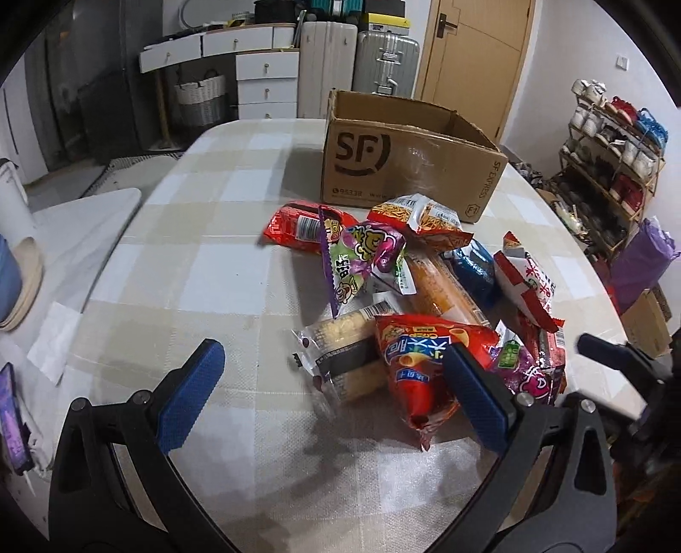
1. If I'm looking through this camera, how far away is the point at (x=505, y=200)? In centimeters, please. Round it.
37 centimetres
2. If I'm looking through this camera, how far away is the point at (x=259, y=116)? In centimeters, please. Round it.
132 centimetres
3. If I'm looking through this camera, how far away is the point at (x=505, y=149)? In centimeters, please. Round it.
197 centimetres
4. If I'm looking through this camera, how far away is the point at (x=118, y=280)? In centimeters, please. Round it.
20 centimetres
5. If I'm looking through this camera, how far away is the point at (x=525, y=173)? In centimeters, please. Round it.
148 centimetres
6. If I'm looking through this camera, how far away is the point at (x=376, y=75)? In centimeters, please. Round it.
117 centimetres
7. What's the depth to the point at (x=233, y=212)? In centimeters, please. Round it.
28 centimetres
8. What's the as-the-crow-flies distance from the point at (x=118, y=280) to the point at (x=233, y=212)? In centimeters, please. Round it.
15 centimetres
